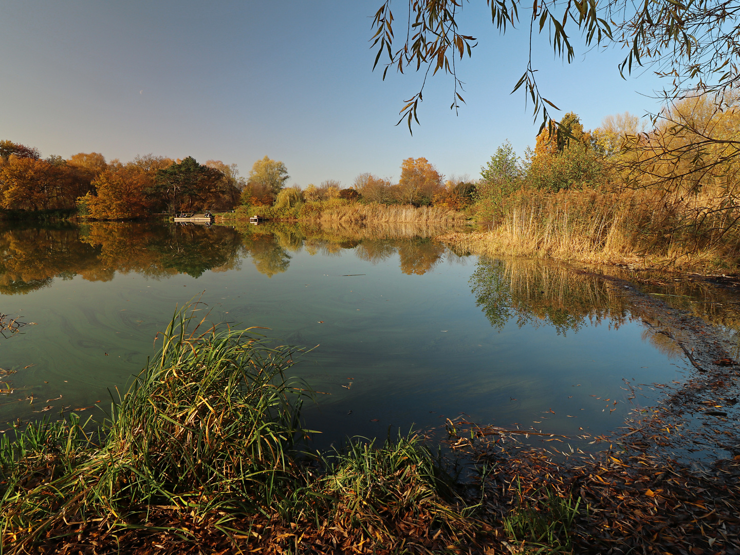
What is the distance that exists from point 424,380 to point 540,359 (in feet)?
4.34

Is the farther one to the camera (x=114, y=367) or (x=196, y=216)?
(x=196, y=216)

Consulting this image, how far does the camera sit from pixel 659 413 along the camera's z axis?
265cm

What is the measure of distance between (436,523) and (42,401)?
3.08 meters

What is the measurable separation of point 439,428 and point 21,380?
3557mm

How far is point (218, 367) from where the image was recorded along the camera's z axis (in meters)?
2.12

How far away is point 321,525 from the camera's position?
5.29 ft

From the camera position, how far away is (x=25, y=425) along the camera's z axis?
2527mm

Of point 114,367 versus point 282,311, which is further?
point 282,311

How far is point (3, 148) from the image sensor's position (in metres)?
35.8

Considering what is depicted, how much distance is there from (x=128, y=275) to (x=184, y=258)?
2762 mm

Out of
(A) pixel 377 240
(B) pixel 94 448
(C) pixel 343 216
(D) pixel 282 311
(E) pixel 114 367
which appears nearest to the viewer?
(B) pixel 94 448

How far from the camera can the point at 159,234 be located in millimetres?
20679

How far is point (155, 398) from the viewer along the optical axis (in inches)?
78.9

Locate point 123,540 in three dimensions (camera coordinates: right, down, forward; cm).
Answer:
(-101, 108, 153)

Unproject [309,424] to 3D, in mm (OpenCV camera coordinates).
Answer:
(-426, 1034, 2603)

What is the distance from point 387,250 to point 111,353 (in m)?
10.5

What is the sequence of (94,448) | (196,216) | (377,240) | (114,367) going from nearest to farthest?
(94,448), (114,367), (377,240), (196,216)

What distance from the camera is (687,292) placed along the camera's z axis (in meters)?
6.20

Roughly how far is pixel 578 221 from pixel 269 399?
1048 centimetres

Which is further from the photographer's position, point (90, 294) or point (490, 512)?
point (90, 294)

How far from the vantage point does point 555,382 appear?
3.27m

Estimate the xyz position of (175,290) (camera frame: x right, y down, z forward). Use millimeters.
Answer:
(-3523, 238, 6736)
